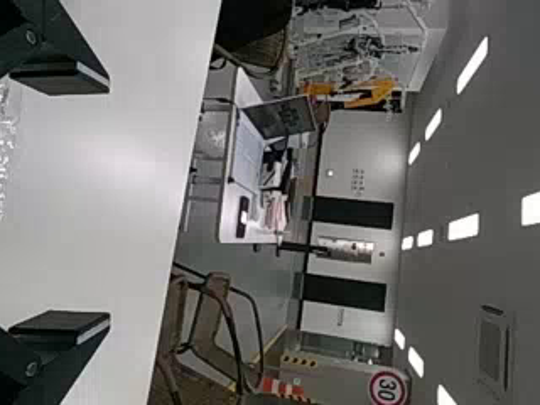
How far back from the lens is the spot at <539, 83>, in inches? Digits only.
131.6
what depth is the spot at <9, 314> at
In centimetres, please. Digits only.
33.4
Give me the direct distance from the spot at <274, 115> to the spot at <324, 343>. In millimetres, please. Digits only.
9050
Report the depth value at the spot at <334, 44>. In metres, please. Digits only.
4.870
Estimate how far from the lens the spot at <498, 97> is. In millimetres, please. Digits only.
4254
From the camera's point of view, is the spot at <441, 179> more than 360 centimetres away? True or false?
True
